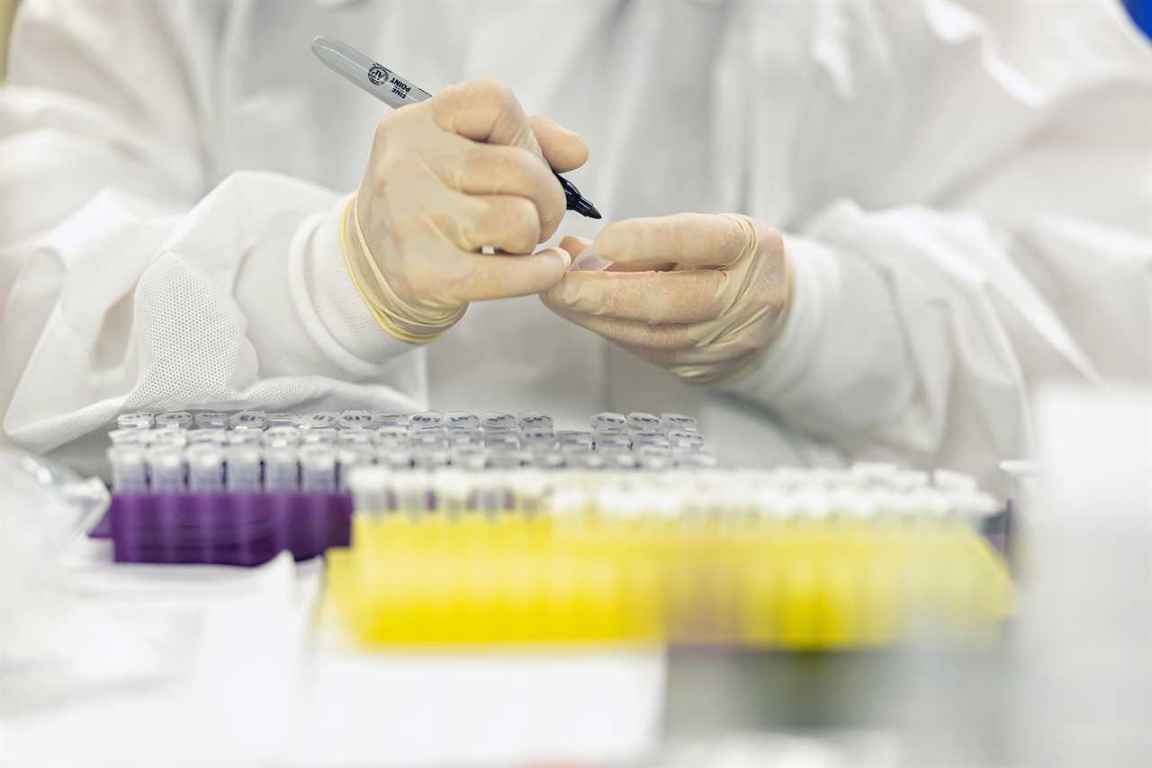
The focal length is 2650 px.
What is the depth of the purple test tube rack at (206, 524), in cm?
83.8
